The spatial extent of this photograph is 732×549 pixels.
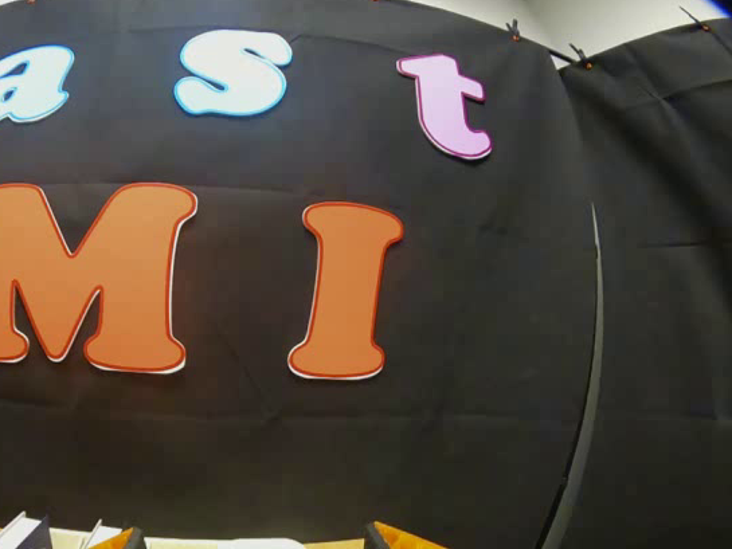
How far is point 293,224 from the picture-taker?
2.118ft

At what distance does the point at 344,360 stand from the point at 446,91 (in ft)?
2.078

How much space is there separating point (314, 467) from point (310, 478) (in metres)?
0.024

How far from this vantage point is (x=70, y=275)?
518 millimetres

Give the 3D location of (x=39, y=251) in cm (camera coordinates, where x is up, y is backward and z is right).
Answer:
(6.2, -50.3, -46.2)

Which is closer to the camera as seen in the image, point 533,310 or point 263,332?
point 263,332

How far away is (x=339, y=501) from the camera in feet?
2.127

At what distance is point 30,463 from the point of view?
472 mm

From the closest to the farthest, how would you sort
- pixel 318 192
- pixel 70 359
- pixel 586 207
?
pixel 70 359, pixel 318 192, pixel 586 207

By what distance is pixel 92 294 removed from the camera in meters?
0.527

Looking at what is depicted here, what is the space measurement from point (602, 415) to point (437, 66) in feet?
2.816

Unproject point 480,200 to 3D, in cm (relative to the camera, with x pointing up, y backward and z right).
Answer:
(16.0, -78.7, 21.8)

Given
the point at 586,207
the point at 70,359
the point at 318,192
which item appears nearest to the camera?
the point at 70,359

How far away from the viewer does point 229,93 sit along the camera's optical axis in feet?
2.115

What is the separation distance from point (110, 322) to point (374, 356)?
0.404 meters

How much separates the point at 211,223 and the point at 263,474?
453 millimetres

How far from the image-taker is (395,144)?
73.6 cm

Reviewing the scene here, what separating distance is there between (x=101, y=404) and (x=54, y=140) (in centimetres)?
48.9

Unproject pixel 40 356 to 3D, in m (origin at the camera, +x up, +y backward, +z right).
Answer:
(-0.120, -0.495, -0.471)

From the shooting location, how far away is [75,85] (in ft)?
1.819

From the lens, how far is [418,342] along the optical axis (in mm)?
708

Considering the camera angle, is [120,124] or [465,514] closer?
[120,124]
